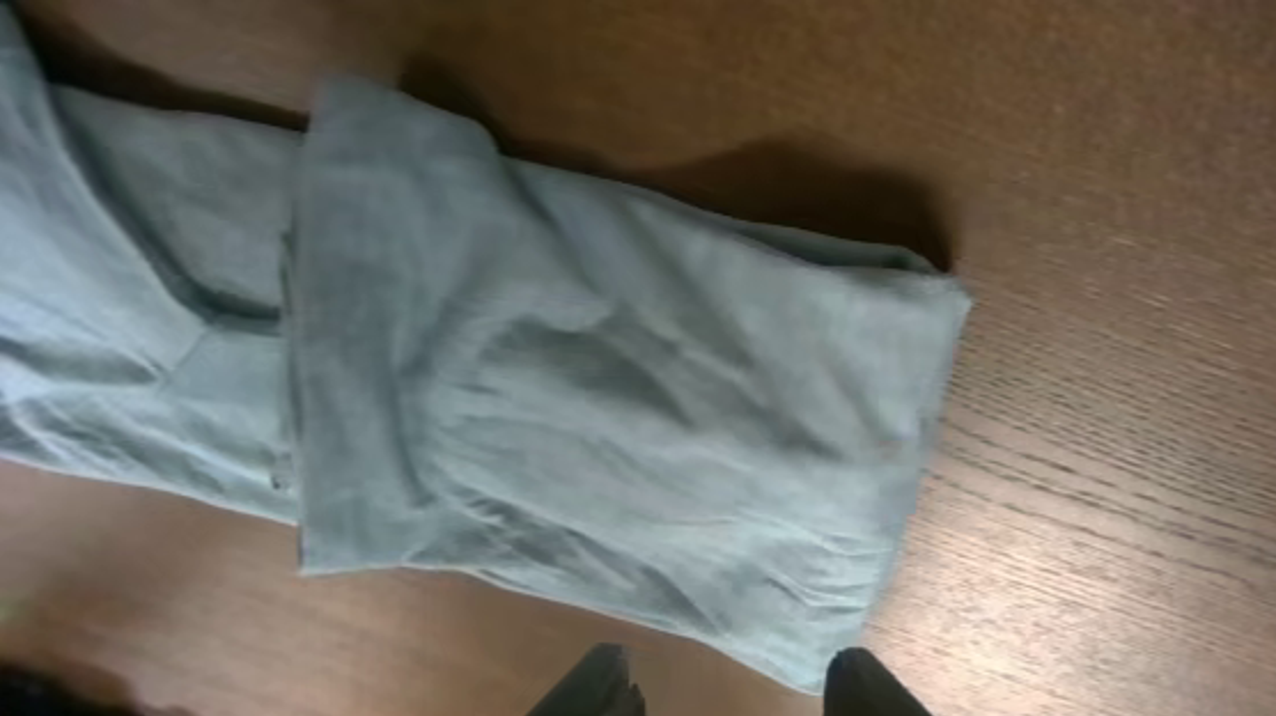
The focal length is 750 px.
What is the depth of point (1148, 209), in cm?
20.7
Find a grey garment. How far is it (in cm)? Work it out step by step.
Location: (618, 386)
Endpoints: (290, 313), (918, 478)
Size in pixels = √((918 - 290)² + (478 - 313)²) = 649 px
Actual size ≈ 20.4 cm
Distance from the camera = focal length · actual size / size in pixels = 750 · 20.4 / 649 = 23.6 cm
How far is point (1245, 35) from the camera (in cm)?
18.5
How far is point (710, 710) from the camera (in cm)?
33.0
